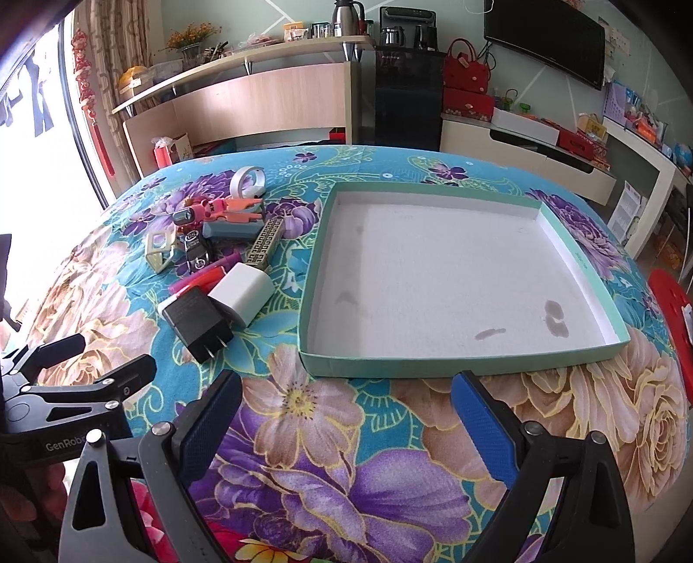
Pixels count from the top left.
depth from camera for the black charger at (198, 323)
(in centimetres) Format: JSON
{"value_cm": 17.8}

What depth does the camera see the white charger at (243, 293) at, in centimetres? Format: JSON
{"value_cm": 20.0}

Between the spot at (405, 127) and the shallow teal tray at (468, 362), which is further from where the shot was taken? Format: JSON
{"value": "spot at (405, 127)"}

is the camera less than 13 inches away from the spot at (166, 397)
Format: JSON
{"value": true}

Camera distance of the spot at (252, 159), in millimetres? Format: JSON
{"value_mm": 472}

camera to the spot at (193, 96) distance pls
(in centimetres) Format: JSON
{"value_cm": 119.6}

